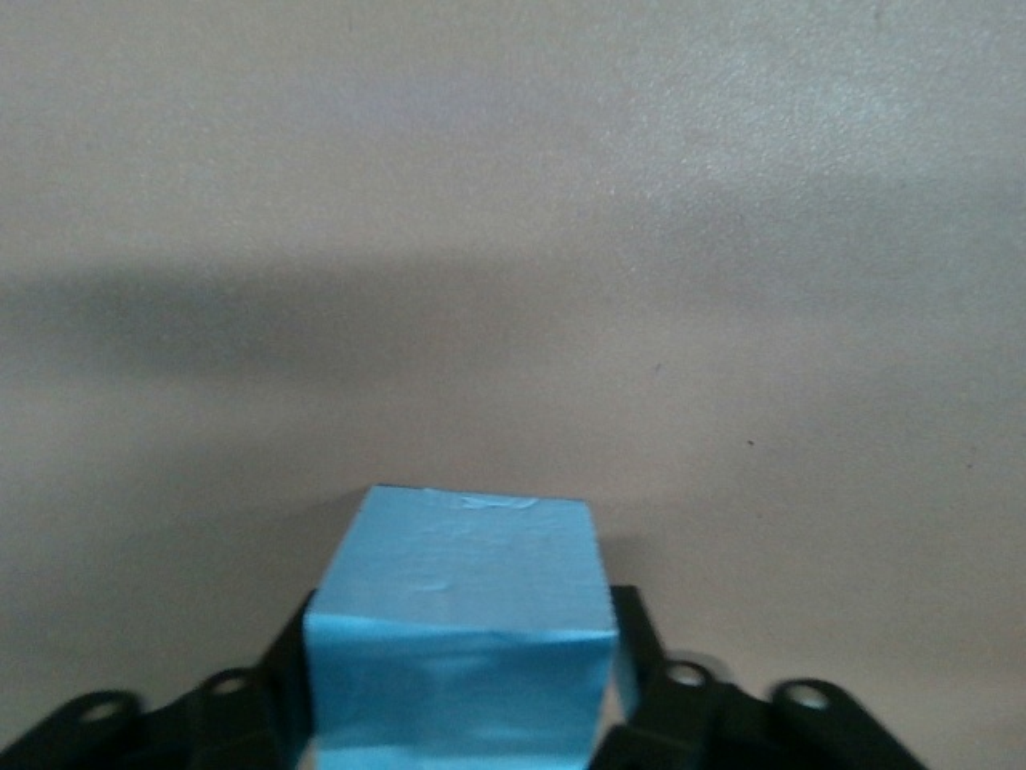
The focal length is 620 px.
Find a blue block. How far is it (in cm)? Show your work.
Position in the image: (460, 624)
Endpoints: (305, 628), (614, 628)
Span in the image = 614 - 305 = 309 px
Physical span ≈ 5.9 cm
Distance = focal length × physical span / span in the image = 620 × 5.9 / 309 = 11.8 cm
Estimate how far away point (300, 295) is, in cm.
15.8
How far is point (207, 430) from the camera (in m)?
0.17
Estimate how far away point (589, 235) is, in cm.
15.5
